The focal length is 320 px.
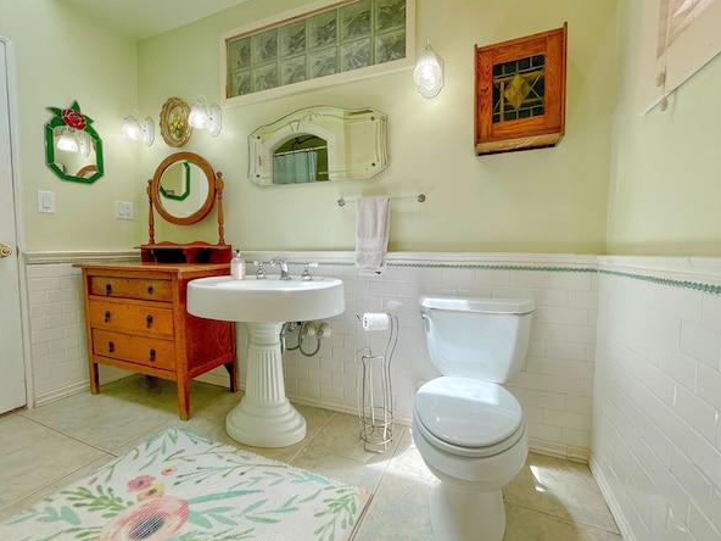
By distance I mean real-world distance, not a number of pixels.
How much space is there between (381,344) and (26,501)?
148 centimetres

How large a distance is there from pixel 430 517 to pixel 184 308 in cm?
141

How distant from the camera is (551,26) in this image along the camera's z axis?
1.37 meters

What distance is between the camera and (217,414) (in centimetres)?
173

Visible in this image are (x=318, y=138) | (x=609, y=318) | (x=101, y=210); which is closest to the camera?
(x=609, y=318)

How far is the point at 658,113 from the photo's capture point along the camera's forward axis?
1012mm

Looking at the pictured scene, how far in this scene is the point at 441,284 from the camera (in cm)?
155

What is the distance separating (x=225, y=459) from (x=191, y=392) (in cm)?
79

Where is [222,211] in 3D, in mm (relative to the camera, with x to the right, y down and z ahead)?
(-876, -372, 2002)

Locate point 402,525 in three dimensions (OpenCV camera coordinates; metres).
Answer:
(0.14, 0.85, 1.07)

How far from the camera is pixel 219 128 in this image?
6.51 ft

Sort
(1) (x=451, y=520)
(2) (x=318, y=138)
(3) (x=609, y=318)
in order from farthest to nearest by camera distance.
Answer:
(2) (x=318, y=138) → (3) (x=609, y=318) → (1) (x=451, y=520)

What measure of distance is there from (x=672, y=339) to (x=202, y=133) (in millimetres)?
2436

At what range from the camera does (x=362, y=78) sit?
1.68 metres

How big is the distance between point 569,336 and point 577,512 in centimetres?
63

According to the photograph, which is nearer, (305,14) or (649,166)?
(649,166)

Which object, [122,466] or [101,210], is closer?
[122,466]

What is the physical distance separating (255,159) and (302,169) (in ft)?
1.08

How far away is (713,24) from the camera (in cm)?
76

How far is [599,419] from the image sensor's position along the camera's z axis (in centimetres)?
129

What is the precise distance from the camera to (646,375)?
950 millimetres

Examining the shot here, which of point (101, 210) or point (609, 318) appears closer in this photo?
point (609, 318)

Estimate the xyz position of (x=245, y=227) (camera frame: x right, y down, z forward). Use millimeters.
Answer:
(-725, -270, 1990)
